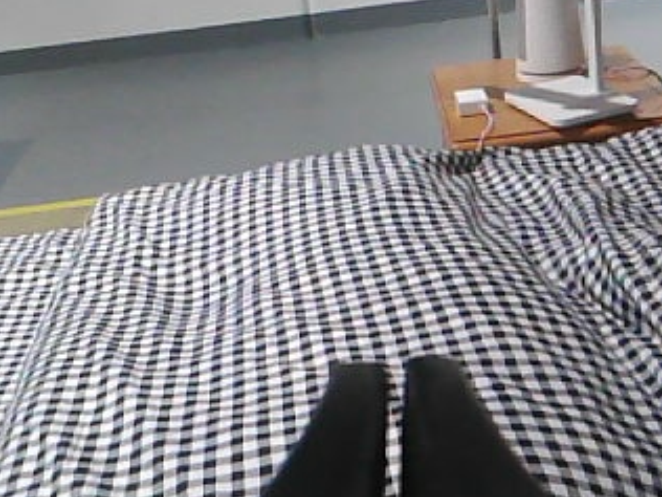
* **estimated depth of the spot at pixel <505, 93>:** 1.83 meters.
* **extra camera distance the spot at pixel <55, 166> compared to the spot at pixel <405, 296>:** 2.53 meters.
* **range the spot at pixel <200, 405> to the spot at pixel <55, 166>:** 2.78 meters.
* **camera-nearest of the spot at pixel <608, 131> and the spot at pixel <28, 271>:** The spot at pixel <28, 271>.
